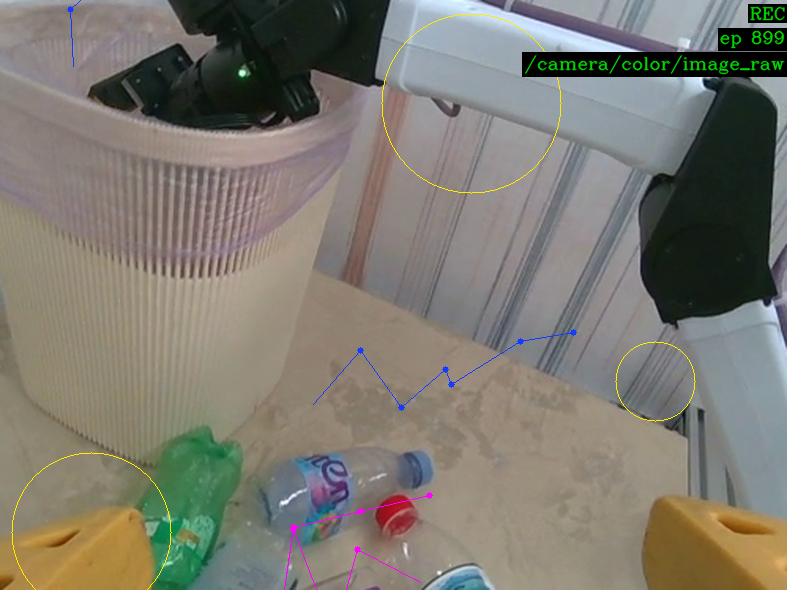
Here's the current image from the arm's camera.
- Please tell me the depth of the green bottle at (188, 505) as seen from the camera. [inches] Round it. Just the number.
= 17
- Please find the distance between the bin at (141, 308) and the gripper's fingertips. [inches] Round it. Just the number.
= 14
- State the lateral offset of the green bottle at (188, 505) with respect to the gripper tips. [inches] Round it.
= 5 left
